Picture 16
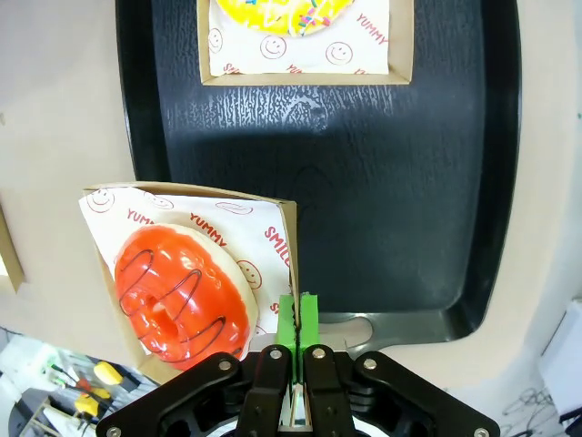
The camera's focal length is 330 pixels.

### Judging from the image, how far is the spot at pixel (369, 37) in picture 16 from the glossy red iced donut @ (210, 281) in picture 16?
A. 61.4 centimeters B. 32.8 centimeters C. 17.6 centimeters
C

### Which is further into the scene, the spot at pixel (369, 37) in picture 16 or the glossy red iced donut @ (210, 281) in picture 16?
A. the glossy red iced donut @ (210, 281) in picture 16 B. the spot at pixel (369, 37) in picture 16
B

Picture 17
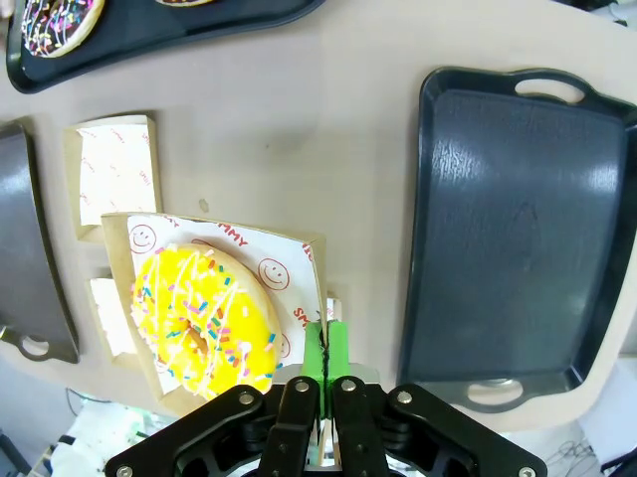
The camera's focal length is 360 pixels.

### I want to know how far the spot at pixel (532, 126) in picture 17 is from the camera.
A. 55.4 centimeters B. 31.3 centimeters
B

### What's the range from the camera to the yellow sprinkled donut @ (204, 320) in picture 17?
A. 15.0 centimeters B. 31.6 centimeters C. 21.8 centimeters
A

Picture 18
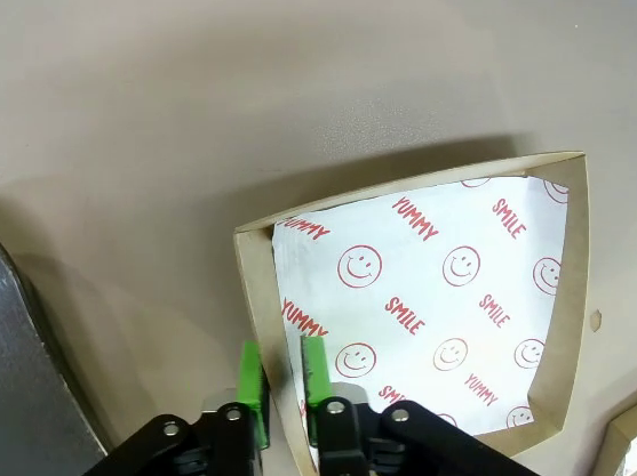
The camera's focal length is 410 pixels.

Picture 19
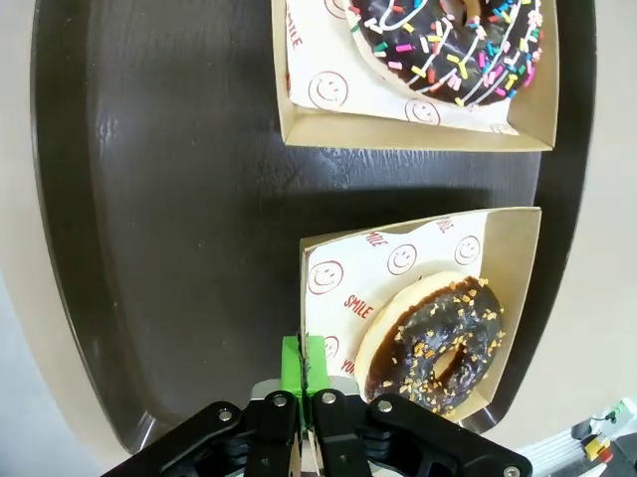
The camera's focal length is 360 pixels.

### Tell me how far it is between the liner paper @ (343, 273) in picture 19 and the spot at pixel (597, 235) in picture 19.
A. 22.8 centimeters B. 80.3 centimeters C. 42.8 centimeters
A

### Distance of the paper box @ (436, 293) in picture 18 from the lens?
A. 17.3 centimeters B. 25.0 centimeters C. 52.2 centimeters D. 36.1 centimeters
A

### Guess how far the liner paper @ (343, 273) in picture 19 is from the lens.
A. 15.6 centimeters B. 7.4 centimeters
A

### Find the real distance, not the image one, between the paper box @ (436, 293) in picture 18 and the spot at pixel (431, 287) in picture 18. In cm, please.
0.4 centimeters

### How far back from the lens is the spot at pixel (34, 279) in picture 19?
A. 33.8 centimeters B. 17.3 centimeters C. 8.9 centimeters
B

